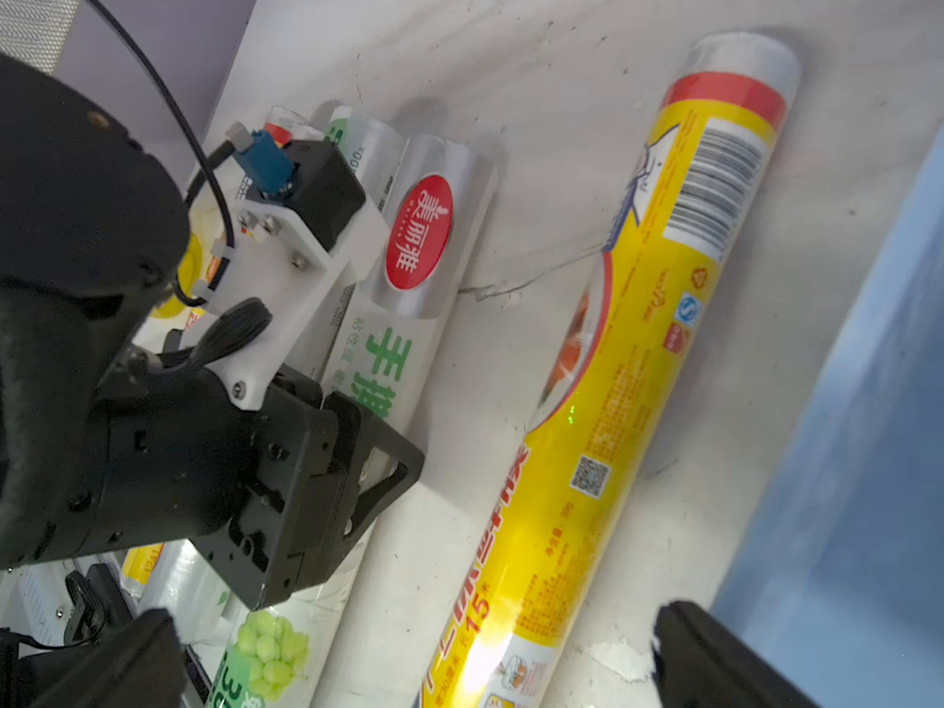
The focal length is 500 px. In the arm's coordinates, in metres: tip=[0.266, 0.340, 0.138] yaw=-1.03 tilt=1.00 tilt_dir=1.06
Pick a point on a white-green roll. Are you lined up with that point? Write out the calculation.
White-green roll: at (406, 274)
Where the gripper would land, going straight down: (617, 591)
Gap right in the picture ≈ -0.073 m
Gap up in the picture ≈ 0.133 m
Picture right, in the arm's axes = (cos(yaw), sin(yaw)) = (cos(-1.03), sin(-1.03)) = (0.515, -0.857)
Picture up, in the arm's axes = (-sin(yaw), cos(yaw)) = (0.857, 0.515)
Move = gap right × picture right + gap up × picture up = -0.073 × (0.515, -0.857) + 0.133 × (0.857, 0.515) = (0.076, 0.131) m
Goal = tip + move = (0.266, 0.340) + (0.076, 0.131) = (0.342, 0.471) m
Distance to move = √(0.076² + 0.131²) = 0.151 m
Lined up (within 0.02 m)? 0.151 ≥ 0.02, so no
